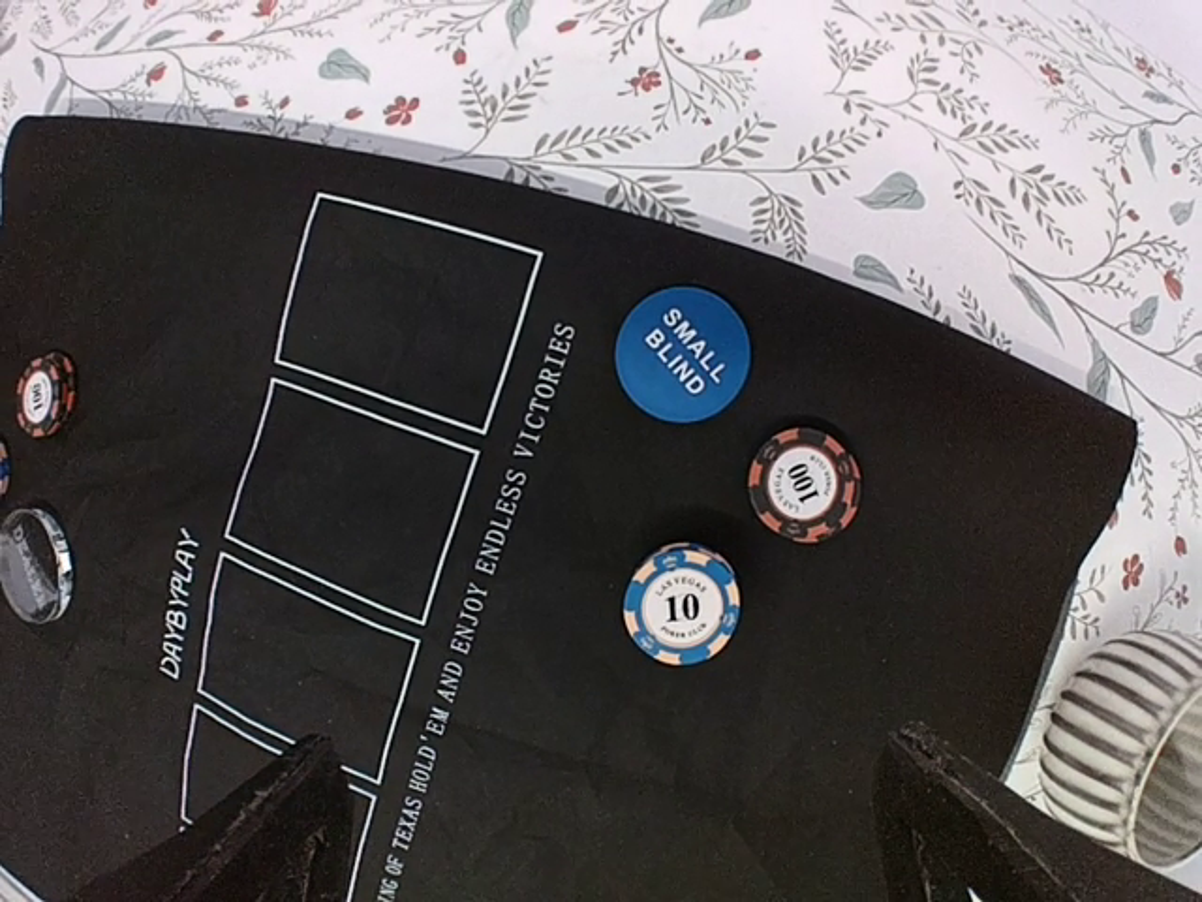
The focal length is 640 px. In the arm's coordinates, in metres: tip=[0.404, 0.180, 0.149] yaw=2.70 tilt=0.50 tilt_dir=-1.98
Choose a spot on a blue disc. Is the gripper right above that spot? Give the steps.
Blue disc: at (682, 356)
Where the gripper would land: (617, 613)
Offset right in the image ≈ 0.025 m
Offset up in the image ≈ 0.092 m
Image right, in the arm's axes = (cos(yaw), sin(yaw)) = (cos(2.70), sin(2.70)) = (-0.904, 0.427)
Image up, in the arm's axes = (-sin(yaw), cos(yaw)) = (-0.427, -0.904)
Move = offset right * image right + offset up * image up = 0.025 * (-0.904, 0.427) + 0.092 * (-0.427, -0.904) = (-0.062, -0.072) m
Goal = tip + move = (0.404, 0.180) + (-0.062, -0.072) = (0.342, 0.108) m
Length of the move = sqrt((-0.062)^2 + (-0.072)^2) = 0.095 m
Lined up (within 0.02 m)? 0.095 >= 0.02, so no
